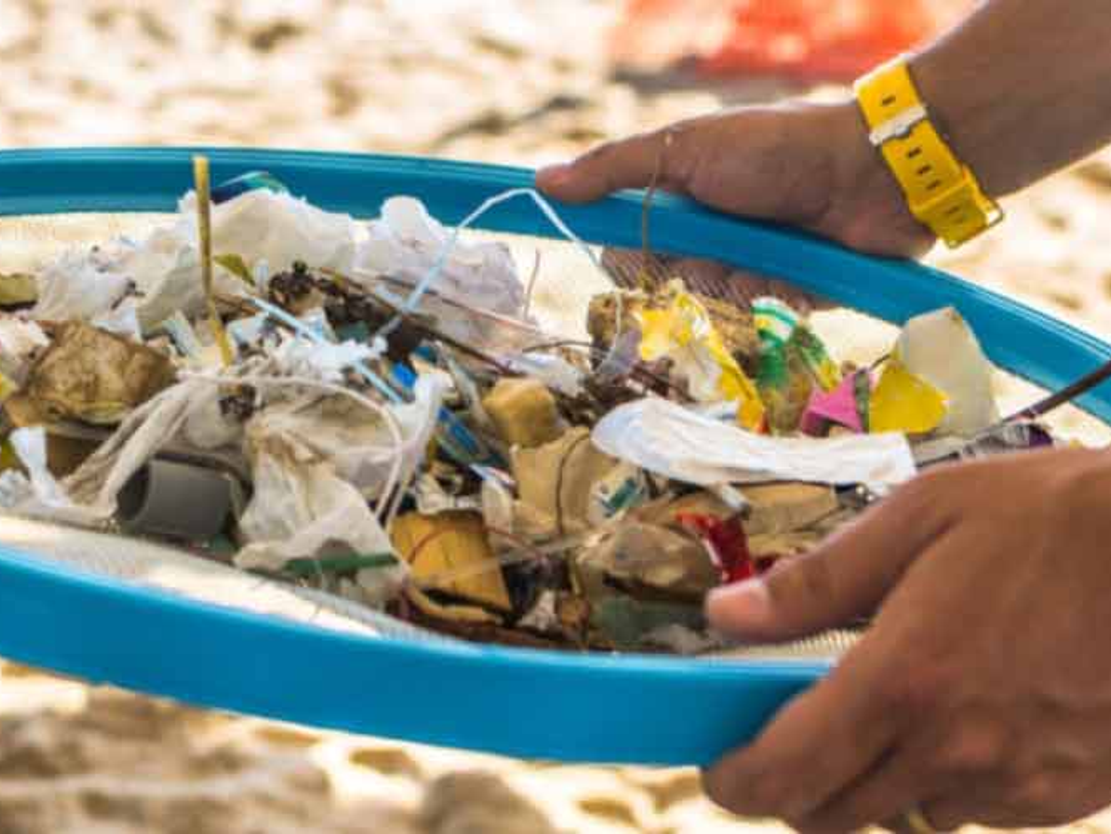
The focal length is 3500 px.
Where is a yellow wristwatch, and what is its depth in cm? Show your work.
Position in the image: (923, 155)
Edge pixels: (868, 74), (973, 236)
Span in the image = sqrt((973 - 868)**2 + (236 - 74)**2) = 193 px
Real span ~ 7.3 cm
Depth = focal length * real span / span in the image = 3500 * 7.3 / 193 = 132.4 cm
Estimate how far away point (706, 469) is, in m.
1.09
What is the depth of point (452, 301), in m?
1.22
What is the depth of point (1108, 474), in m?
0.94
